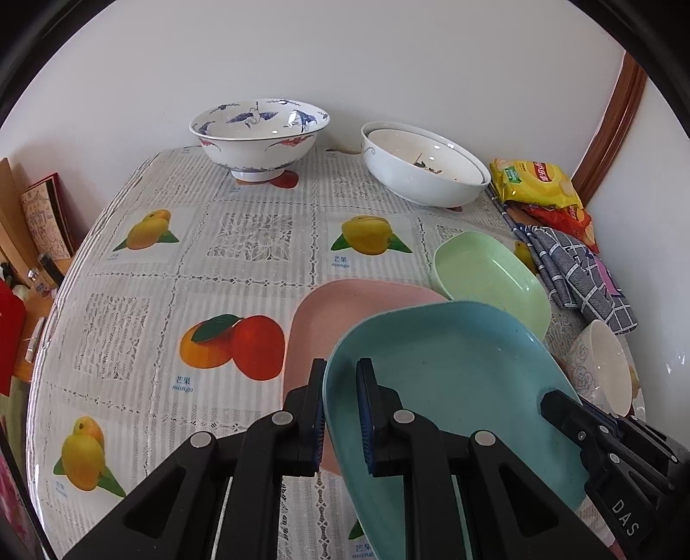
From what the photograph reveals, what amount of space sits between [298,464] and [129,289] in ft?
0.77

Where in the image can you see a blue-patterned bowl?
(259, 133)

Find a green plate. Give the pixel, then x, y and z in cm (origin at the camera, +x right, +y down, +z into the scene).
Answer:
(492, 280), at (18.1, -2.4, 28.0)

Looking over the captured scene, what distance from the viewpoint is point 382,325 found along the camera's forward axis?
0.444ft

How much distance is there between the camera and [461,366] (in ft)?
0.49

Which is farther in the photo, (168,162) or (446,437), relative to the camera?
(168,162)

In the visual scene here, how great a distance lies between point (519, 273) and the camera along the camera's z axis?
0.27 meters

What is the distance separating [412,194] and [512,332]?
219 millimetres

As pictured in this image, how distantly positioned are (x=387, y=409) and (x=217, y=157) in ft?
1.00

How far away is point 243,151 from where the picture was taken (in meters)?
0.24

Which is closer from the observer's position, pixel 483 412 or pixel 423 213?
pixel 483 412

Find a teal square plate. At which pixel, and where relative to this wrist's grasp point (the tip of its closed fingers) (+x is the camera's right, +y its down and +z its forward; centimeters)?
(453, 388), offset (6.7, 1.8, 1.1)

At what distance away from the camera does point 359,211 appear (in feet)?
0.99

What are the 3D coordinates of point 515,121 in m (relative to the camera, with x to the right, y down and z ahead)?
(0.359, -0.369, 0.363)

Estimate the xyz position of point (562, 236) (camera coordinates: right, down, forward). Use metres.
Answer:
(0.370, -0.107, 0.318)

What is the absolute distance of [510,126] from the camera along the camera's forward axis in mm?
374

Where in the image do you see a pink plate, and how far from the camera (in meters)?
[328,314], 0.198 meters

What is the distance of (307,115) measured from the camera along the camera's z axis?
0.32m

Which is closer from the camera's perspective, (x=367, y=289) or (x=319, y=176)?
(x=367, y=289)

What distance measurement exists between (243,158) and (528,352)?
31.5 centimetres

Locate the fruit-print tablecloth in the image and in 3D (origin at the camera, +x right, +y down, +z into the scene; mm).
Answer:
(173, 267), at (-159, -31, 215)

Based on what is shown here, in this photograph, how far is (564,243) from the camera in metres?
0.31
